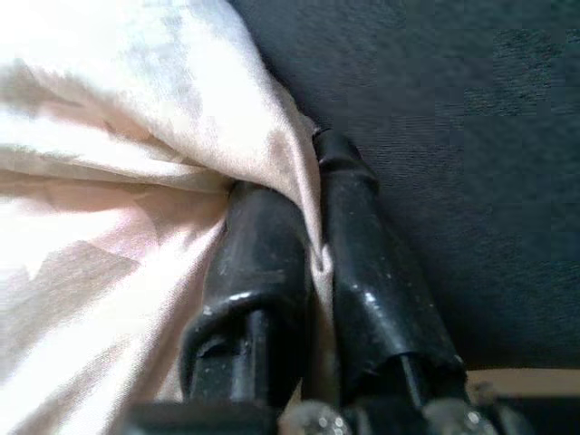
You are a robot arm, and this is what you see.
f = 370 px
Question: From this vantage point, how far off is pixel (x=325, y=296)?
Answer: About 58 millimeters

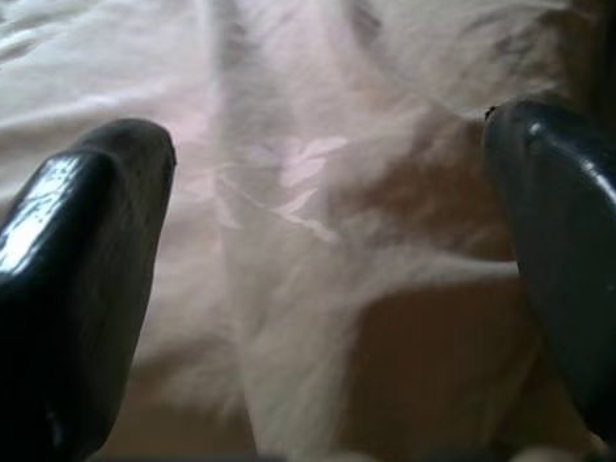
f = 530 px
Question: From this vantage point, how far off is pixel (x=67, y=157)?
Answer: About 70 millimeters

